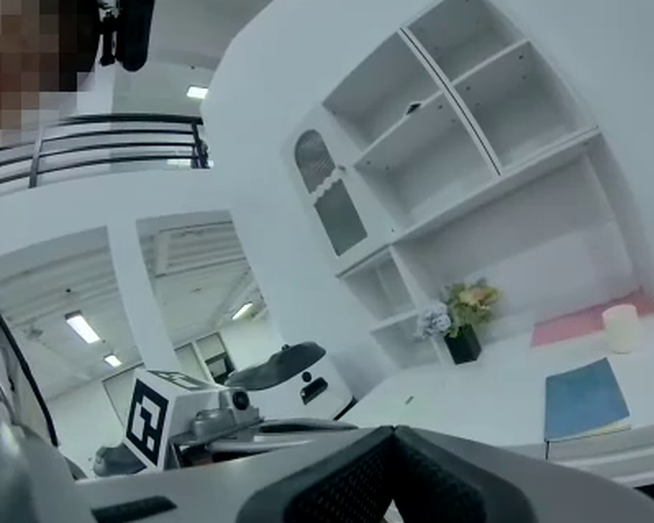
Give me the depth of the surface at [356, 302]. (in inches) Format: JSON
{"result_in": 39.7}
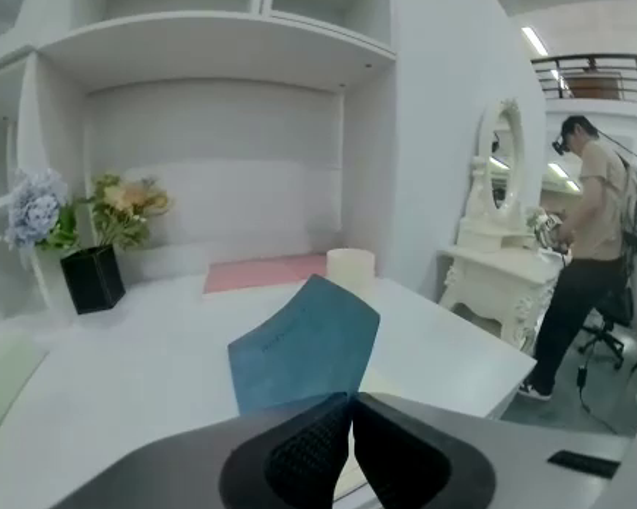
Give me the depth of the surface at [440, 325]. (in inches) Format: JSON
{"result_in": 12.2}
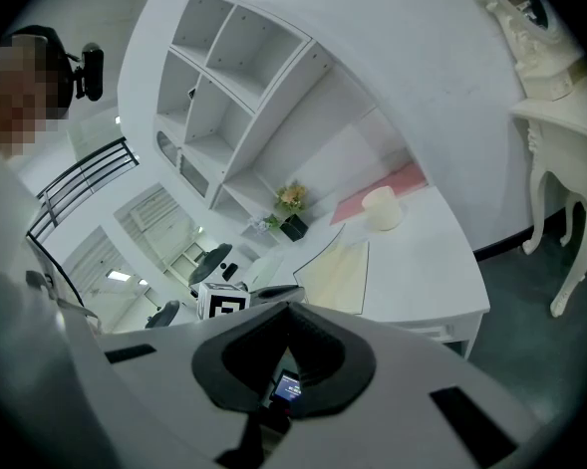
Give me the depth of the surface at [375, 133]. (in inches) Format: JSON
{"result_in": 19.6}
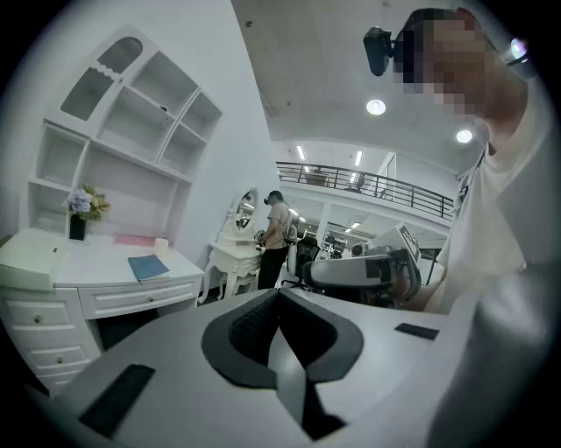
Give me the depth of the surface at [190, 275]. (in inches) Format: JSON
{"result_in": 23.3}
